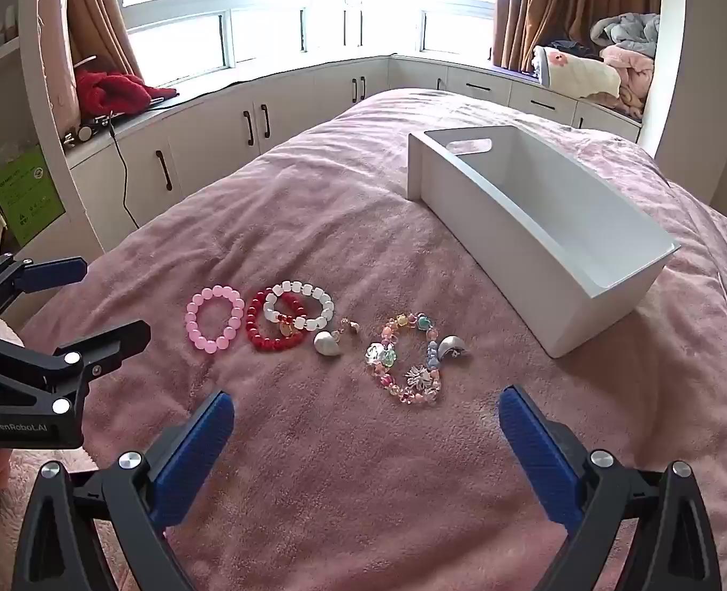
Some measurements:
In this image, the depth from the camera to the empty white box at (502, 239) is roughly 277 millimeters.
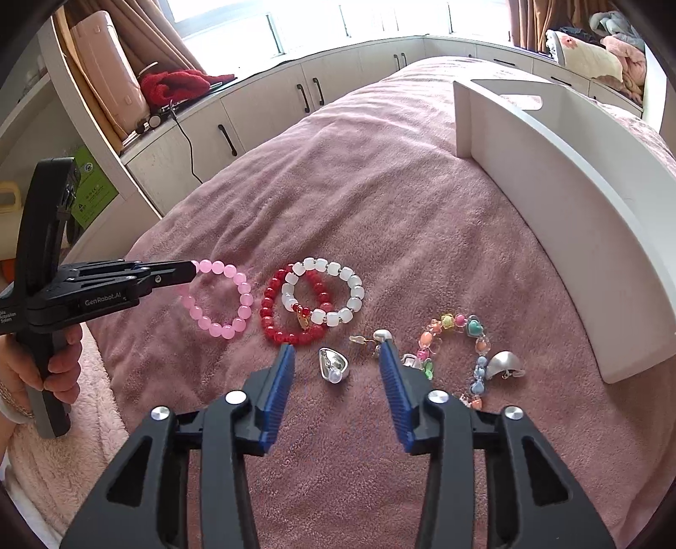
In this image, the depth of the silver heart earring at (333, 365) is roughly 161 millimeters.
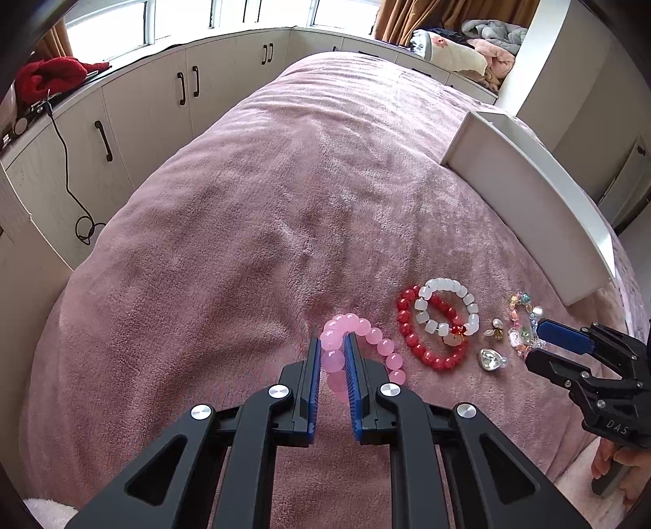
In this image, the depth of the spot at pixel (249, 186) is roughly 199 millimeters.
